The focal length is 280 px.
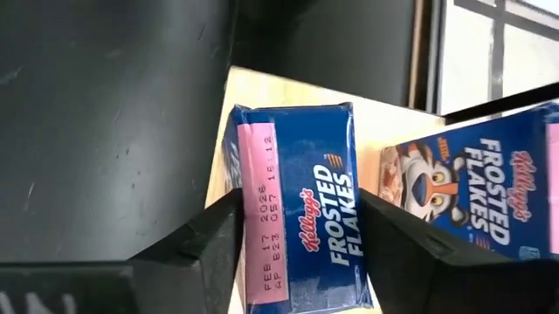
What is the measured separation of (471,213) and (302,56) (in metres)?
0.20

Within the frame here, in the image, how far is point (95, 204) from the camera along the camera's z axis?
0.22 metres

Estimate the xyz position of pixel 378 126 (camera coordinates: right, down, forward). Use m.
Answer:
(0.085, -0.026, 0.239)

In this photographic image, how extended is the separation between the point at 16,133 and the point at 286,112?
23.4cm

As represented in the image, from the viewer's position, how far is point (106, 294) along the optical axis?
3.5cm

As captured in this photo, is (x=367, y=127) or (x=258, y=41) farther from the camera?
(x=258, y=41)

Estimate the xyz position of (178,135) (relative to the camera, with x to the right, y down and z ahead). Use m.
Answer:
(-0.084, -0.018, 0.242)

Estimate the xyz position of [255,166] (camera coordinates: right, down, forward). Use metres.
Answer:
(-0.007, 0.003, 0.090)

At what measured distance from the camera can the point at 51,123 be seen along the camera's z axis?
0.22 m

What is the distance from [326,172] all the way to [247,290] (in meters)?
0.04

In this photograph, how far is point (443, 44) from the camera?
0.992 ft

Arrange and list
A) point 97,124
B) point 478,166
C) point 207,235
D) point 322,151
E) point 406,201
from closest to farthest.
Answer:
point 207,235
point 322,151
point 478,166
point 406,201
point 97,124

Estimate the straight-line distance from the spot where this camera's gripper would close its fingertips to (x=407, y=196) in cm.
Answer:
12.0

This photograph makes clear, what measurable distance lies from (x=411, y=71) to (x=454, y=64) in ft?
0.17

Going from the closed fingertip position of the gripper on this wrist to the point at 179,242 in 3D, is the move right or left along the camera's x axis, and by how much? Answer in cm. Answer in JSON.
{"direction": "left", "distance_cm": 3.4}

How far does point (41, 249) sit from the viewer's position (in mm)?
210

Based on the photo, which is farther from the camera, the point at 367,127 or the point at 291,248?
the point at 367,127

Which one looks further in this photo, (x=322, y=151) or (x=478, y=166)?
(x=478, y=166)

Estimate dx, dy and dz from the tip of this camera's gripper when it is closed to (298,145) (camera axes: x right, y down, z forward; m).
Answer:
(-0.004, -0.022, -0.018)

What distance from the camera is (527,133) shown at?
0.13 m

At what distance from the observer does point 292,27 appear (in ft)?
0.91

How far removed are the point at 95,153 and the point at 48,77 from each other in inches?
2.76

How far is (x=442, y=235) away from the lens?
7.0 centimetres

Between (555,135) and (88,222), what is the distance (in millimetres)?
289

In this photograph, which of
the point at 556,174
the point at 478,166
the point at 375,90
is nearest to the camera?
the point at 556,174

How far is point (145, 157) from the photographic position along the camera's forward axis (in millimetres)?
234

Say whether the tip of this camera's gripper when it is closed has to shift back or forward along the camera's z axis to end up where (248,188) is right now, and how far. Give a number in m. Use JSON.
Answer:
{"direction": "back", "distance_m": 0.019}
